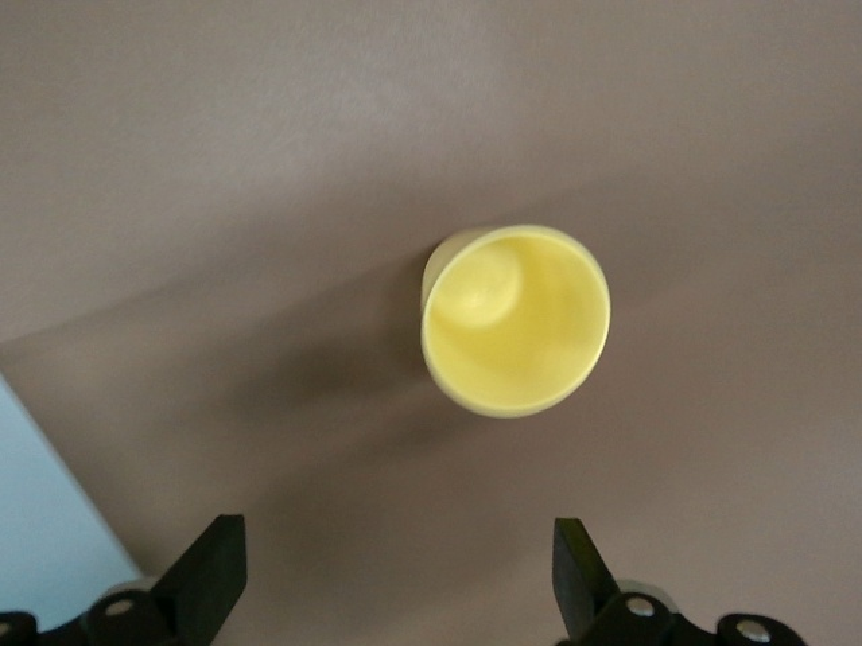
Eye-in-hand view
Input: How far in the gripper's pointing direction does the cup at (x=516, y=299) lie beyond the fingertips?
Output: ~12.5 centimetres
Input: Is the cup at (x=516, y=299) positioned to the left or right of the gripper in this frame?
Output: right
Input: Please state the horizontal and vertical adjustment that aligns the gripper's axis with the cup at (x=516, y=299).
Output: right 5.4 centimetres, then up 6.7 centimetres
